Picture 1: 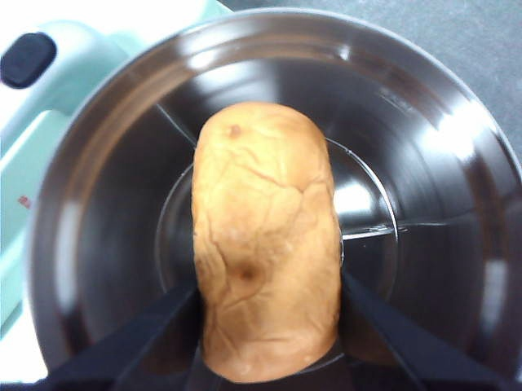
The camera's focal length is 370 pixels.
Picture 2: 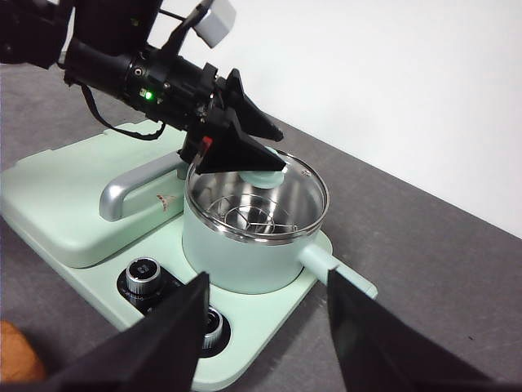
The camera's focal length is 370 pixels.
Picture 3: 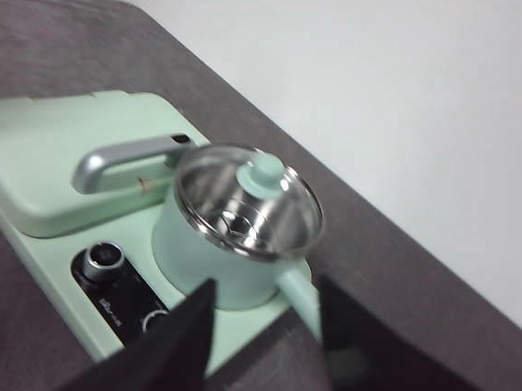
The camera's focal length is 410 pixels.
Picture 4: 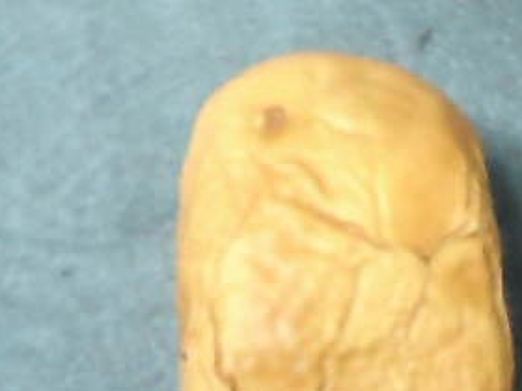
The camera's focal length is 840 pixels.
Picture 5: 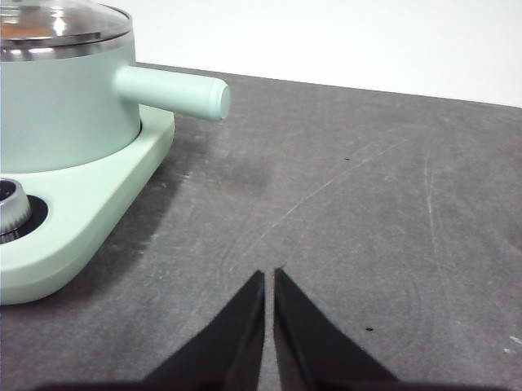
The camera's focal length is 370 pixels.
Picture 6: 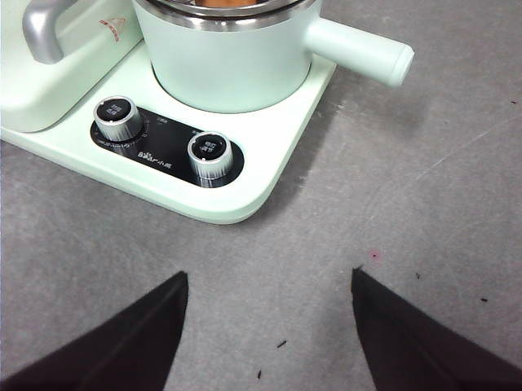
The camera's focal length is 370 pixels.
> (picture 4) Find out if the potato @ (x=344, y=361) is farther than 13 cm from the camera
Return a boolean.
False
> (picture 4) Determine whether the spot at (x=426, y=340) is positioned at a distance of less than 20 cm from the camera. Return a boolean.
True
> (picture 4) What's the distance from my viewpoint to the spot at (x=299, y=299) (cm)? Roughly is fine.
10 cm.
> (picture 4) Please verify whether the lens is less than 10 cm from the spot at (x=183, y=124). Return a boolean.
False
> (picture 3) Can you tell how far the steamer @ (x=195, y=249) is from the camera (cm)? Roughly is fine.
Maybe 37 cm.
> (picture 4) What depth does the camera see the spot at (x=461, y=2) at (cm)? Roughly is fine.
Looks like 16 cm.
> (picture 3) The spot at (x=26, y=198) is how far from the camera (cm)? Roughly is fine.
37 cm from the camera.
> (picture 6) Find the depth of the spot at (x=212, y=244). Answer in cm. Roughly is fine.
Roughly 32 cm from the viewpoint.
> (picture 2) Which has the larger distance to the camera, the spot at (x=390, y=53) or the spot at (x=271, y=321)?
Farther: the spot at (x=390, y=53)
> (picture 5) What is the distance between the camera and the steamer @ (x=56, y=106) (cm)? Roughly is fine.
Its depth is about 25 cm.
